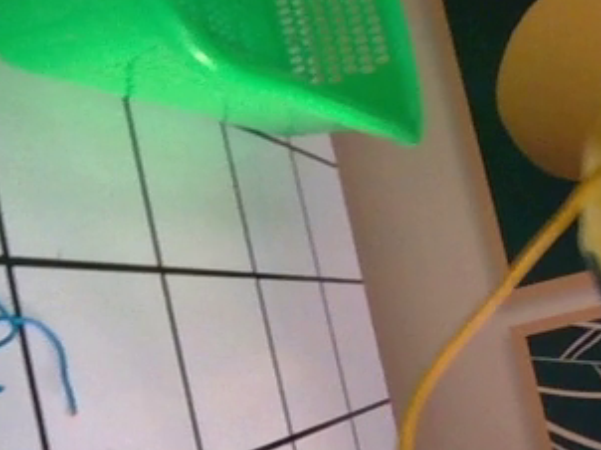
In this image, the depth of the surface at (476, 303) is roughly 683 mm.
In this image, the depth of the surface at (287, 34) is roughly 595 mm.
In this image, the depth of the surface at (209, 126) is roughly 480 mm.
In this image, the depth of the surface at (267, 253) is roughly 504 mm.
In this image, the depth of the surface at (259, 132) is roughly 546 mm.
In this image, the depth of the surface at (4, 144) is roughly 317 mm.
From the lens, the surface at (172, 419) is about 359 mm away.
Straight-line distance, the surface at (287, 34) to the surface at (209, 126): 146 mm.
